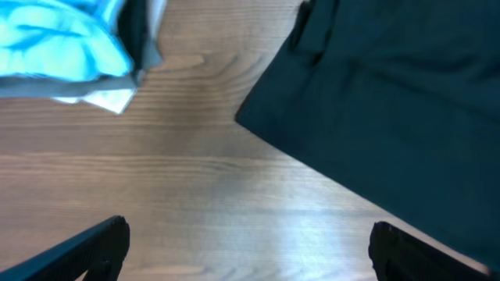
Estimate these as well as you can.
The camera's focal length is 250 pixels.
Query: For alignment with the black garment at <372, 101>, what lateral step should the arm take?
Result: About 141mm to the right.
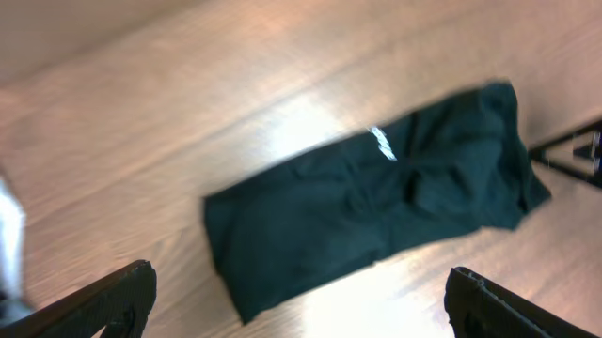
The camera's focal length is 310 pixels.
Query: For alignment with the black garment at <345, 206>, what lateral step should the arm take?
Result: About 53mm to the right.
